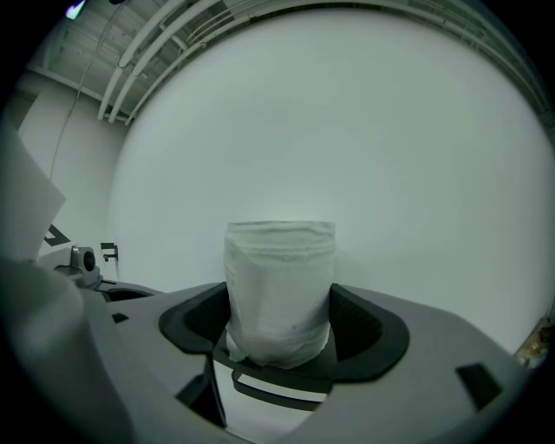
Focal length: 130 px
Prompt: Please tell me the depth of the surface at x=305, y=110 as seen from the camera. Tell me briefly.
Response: About 17.3 centimeters from the camera.

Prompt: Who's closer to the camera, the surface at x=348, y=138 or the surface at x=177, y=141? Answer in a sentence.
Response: That would be the surface at x=348, y=138.

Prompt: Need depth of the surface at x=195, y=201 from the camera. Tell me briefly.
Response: 22.2 centimeters.

